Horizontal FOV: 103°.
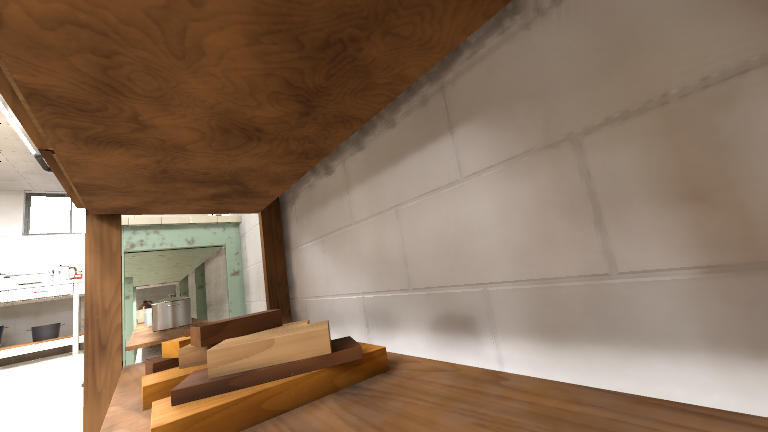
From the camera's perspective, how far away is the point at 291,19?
0.379 metres

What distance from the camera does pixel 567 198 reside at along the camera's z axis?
0.448 m

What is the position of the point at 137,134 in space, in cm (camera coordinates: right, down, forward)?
(-46.1, -15.2, 57.2)

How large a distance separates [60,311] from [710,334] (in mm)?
5919

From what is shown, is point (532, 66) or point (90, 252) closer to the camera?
point (532, 66)

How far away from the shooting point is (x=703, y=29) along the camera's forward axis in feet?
1.108

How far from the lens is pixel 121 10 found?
0.333 meters

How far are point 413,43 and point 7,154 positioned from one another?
4.762 metres

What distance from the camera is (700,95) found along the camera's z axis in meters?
0.340

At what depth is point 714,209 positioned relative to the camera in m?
0.333

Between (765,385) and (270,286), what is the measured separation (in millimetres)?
1271

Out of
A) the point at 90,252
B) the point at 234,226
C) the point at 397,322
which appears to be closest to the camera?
the point at 397,322

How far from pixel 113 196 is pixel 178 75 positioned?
63.4cm

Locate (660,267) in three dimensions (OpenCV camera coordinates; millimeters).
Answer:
(334, 62, 369)

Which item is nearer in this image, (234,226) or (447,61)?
(447,61)

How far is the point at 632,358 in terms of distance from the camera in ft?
1.286

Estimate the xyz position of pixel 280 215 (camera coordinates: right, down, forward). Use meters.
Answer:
(-0.455, -0.002, 1.343)

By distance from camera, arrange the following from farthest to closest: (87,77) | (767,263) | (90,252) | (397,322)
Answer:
(90,252) → (397,322) → (87,77) → (767,263)

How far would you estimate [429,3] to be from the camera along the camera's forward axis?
0.388 meters

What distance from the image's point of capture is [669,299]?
14.30 inches

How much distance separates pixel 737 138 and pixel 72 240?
604.0 cm

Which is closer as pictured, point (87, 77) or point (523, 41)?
point (87, 77)

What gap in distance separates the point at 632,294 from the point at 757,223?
0.451ft
